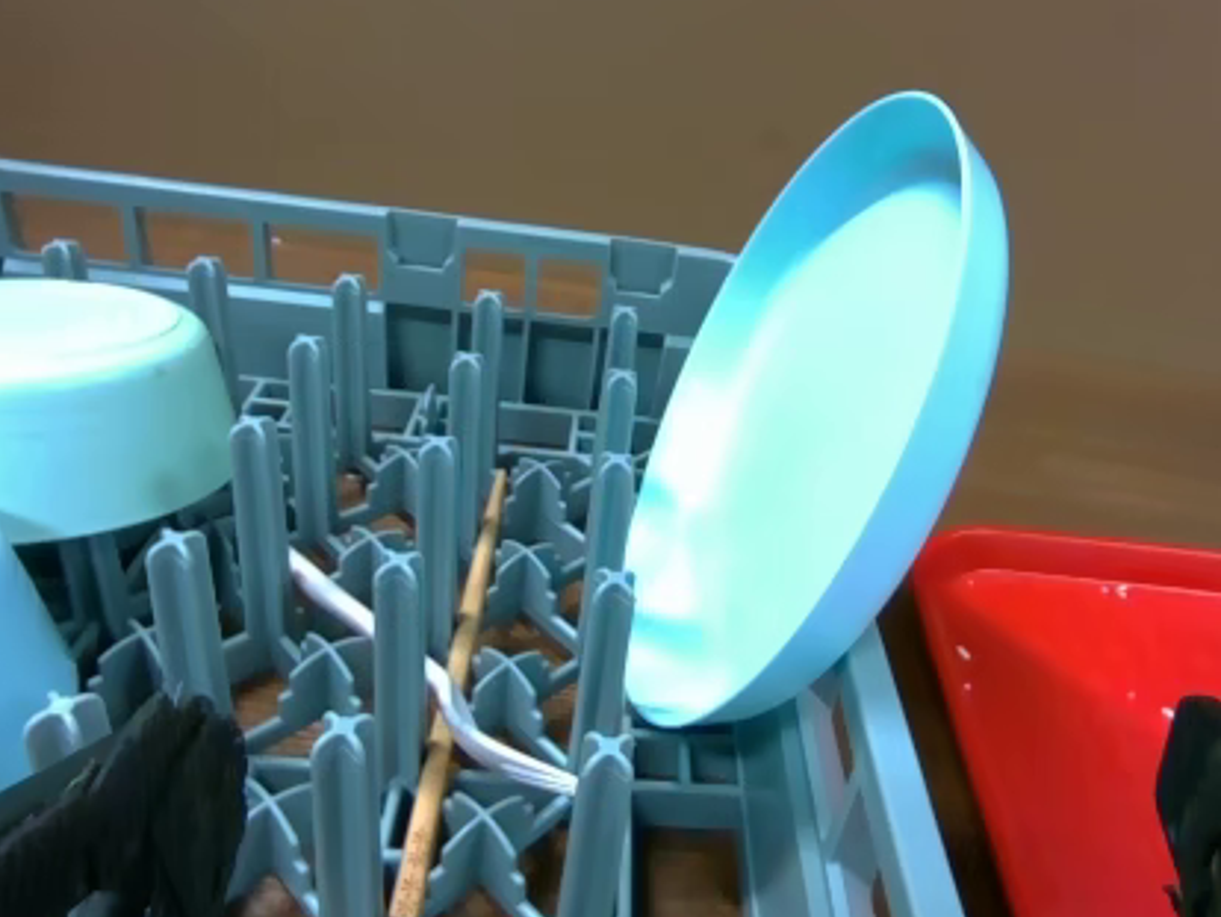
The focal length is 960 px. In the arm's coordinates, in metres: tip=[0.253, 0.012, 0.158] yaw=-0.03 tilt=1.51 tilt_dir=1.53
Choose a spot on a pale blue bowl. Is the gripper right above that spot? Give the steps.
Pale blue bowl: at (830, 393)
Where the gripper would land: below the image
Error right in the image ≈ 0.048 m
Error up in the image ≈ 0.191 m
Image right, in the arm's axes = (cos(yaw), sin(yaw)) = (cos(-0.03), sin(-0.03)) = (1.000, -0.030)
Image up, in the arm's axes = (-sin(yaw), cos(yaw)) = (0.030, 1.000)
Move = error right × image right + error up × image up = 0.048 × (1.000, -0.030) + 0.191 × (0.030, 1.000) = (0.054, 0.190) m
New position = tip + move = (0.253, 0.012) + (0.054, 0.190) = (0.307, 0.202) m
Distance to move = √(0.054² + 0.190²) = 0.198 m
Lined up (within 0.02 m)? 0.198 ≥ 0.02, so no
